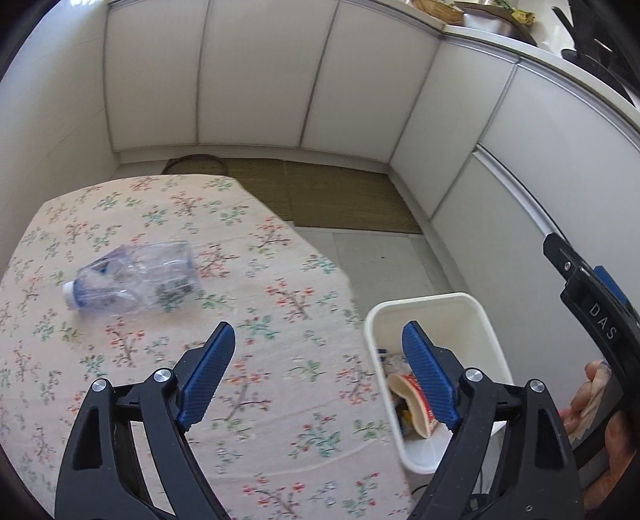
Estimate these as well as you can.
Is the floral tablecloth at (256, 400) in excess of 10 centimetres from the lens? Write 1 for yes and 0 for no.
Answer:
1
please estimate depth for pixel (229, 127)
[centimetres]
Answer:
The camera is 75.3 centimetres from pixel (229, 127).
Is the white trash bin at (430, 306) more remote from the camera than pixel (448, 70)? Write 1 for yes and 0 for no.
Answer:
0
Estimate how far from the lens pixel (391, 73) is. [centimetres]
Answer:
66.6 centimetres.
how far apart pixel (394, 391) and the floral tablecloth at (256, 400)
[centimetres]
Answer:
~29.3 centimetres
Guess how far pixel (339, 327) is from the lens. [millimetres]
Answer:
I'd estimate 266 millimetres.
